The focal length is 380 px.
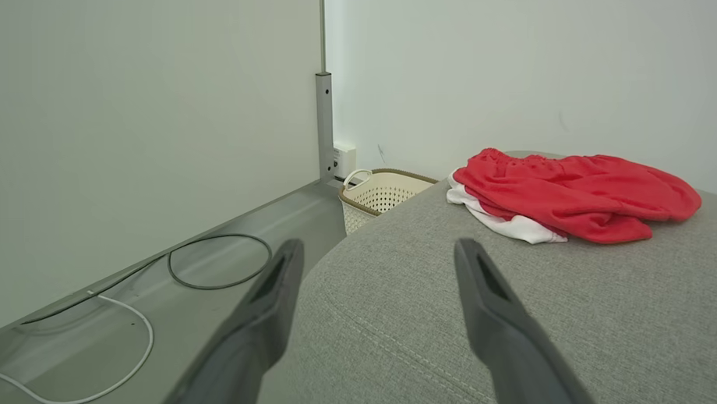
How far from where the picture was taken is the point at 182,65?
2.167 ft

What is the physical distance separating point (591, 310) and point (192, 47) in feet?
2.31

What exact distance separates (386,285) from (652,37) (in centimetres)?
62.5

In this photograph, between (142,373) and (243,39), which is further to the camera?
(243,39)

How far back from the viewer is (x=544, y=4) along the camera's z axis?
0.68m

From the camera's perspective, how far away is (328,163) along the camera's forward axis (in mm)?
1044

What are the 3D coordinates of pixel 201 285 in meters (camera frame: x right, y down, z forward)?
(-0.285, 0.151, 0.672)

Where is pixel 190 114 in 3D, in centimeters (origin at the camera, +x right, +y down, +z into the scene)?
(-30.0, -15.6, 69.1)

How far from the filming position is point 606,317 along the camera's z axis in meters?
0.25

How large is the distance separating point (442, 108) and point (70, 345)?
0.83 metres

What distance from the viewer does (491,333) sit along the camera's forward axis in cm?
7.5

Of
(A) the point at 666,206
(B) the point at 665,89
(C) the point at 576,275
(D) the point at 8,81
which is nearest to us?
(C) the point at 576,275

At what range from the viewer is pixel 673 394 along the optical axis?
19.5cm

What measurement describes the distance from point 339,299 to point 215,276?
47.4 cm

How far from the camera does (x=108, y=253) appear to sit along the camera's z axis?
0.61 meters

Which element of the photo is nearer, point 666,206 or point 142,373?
point 666,206

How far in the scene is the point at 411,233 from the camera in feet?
1.21

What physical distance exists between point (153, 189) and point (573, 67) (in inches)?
30.50

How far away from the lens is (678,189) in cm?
36.2

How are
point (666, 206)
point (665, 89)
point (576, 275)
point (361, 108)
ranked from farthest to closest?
1. point (361, 108)
2. point (665, 89)
3. point (666, 206)
4. point (576, 275)

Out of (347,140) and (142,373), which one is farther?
(347,140)

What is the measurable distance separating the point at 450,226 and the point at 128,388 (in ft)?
1.49

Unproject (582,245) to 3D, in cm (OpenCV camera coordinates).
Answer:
(20.2, 3.9, 32.3)
